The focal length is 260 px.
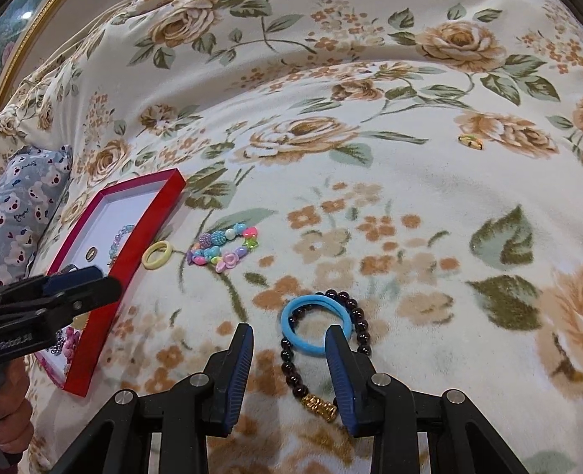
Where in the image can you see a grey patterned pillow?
[26, 203]

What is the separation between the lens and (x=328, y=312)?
5.84 inches

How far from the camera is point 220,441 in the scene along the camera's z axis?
0.100m

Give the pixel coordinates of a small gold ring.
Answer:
(471, 141)

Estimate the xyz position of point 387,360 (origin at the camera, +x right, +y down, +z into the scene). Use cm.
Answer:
(5.0, 6.3, 11.6)

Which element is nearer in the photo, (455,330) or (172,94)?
(455,330)

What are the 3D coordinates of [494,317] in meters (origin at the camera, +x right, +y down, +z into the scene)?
(0.116, 0.041, 0.107)

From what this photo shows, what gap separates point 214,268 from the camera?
203 millimetres

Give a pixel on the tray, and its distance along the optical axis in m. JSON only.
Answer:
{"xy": [148, 215], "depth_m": 0.256}

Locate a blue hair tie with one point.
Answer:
(314,327)

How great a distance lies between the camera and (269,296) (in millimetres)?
170

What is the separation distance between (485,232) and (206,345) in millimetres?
211

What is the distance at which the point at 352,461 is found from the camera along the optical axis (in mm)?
81

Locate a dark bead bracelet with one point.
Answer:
[359,320]

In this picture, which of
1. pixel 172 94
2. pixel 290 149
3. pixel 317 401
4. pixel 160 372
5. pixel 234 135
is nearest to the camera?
pixel 317 401

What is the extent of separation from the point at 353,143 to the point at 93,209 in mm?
425

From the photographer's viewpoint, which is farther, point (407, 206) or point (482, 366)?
point (407, 206)

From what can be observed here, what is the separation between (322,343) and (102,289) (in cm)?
14.7

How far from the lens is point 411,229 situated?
17.0 centimetres

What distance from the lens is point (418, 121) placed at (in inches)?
10.41

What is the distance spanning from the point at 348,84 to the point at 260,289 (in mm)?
369

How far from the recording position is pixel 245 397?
0.392 feet
